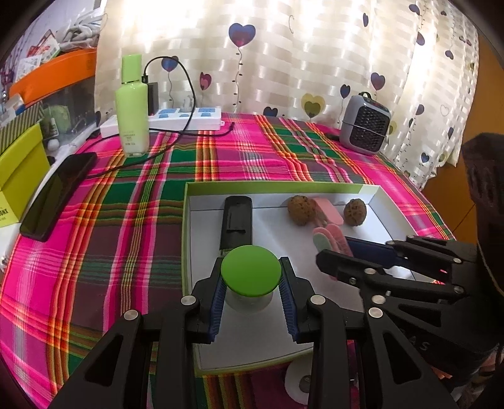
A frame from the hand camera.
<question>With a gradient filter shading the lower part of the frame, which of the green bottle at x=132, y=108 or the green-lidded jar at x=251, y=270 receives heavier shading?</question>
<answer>The green-lidded jar</answer>
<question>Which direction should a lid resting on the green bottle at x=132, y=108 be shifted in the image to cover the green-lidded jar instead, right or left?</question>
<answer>Right</answer>
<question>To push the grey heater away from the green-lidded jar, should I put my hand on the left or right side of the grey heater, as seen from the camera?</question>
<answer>Left</answer>
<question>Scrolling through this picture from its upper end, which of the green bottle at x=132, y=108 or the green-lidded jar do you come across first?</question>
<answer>The green bottle</answer>
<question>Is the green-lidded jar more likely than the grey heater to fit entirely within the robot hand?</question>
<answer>Yes</answer>
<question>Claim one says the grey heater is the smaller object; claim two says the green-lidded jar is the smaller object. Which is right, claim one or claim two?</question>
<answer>Claim two</answer>
